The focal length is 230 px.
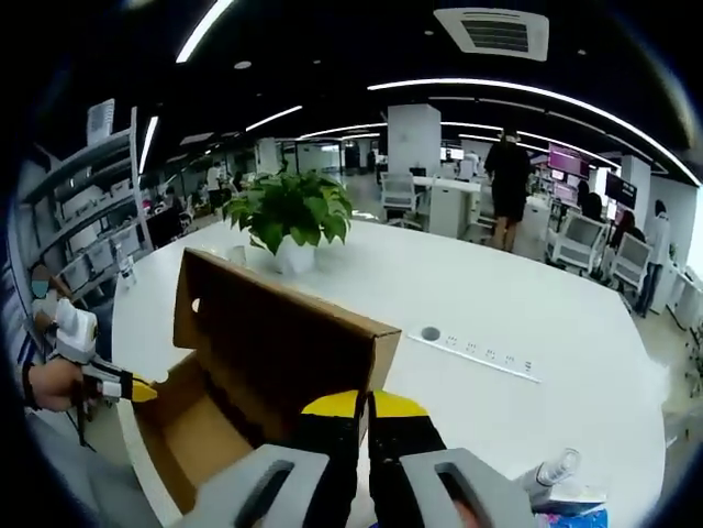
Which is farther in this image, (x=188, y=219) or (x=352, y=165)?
(x=352, y=165)

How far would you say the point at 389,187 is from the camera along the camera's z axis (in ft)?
10.136

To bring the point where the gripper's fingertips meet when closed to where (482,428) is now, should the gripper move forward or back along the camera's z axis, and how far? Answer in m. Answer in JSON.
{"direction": "forward", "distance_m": 0.127}

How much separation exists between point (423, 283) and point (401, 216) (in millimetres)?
2854

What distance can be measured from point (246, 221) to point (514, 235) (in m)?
2.755

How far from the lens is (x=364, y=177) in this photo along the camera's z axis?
5211 mm

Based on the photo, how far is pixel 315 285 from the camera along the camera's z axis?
24.23 inches

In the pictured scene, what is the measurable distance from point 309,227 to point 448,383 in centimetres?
48.3

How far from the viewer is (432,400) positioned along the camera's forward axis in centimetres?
31.1

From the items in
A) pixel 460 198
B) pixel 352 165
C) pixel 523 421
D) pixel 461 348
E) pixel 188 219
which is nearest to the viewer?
pixel 523 421

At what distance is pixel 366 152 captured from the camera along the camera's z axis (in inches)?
203.23

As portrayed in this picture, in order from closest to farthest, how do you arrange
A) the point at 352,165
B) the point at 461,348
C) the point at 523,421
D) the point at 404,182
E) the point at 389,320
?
1. the point at 523,421
2. the point at 461,348
3. the point at 389,320
4. the point at 404,182
5. the point at 352,165

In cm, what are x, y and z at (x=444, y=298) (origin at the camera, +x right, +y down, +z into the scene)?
(20.1, 4.0, 54.4)

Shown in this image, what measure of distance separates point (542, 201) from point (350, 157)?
177.23 inches

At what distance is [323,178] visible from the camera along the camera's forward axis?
579mm

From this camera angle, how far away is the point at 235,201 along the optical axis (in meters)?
0.556

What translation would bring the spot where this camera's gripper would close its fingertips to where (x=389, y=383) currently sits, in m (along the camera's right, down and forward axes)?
(0.032, 0.106, 0.219)

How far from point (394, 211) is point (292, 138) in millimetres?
3903

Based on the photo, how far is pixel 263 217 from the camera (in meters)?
0.537

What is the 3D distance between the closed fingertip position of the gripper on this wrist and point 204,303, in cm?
26.4

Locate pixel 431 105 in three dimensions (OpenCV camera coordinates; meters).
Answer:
(1.668, -4.297, 4.254)

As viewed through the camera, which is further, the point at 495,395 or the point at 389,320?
the point at 389,320

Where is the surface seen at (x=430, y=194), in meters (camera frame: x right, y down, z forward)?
(0.963, -1.253, 3.044)

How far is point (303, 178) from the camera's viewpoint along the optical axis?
1.841 ft

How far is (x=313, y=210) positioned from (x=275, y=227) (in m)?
0.105

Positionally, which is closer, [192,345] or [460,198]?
[192,345]

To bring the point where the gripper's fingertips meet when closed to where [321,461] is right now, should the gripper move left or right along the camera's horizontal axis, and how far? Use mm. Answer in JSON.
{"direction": "left", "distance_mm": 23}
